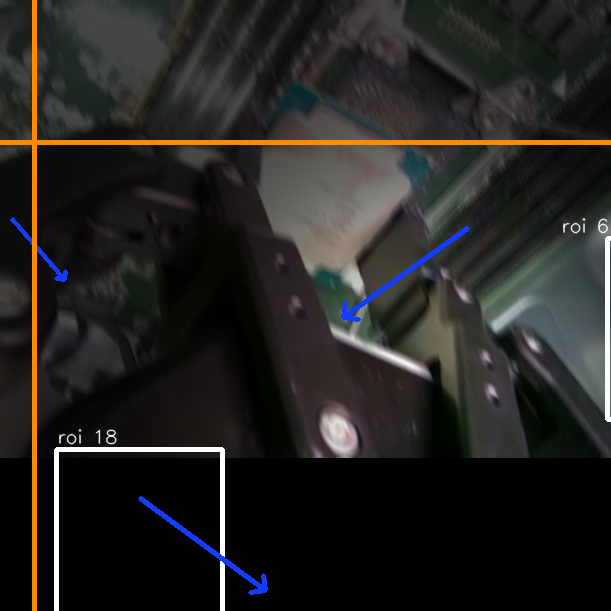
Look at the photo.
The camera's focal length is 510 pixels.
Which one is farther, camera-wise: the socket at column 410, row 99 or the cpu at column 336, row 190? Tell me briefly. My answer is the socket.
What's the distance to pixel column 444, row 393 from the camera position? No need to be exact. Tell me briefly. About 9 cm from the camera.
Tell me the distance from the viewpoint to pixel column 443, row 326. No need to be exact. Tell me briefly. Approximately 11 cm.
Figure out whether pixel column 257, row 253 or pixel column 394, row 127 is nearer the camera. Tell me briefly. The closer one is pixel column 257, row 253.
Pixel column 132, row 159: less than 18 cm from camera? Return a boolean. True
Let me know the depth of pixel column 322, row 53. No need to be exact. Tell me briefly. 17 cm from the camera.
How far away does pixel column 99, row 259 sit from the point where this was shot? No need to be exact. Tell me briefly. Estimated at 10 cm.
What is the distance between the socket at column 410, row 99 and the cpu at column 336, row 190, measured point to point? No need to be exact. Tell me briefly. Looks like 5 cm.
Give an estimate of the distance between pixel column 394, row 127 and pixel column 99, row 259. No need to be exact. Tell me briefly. Around 12 cm, point to point.
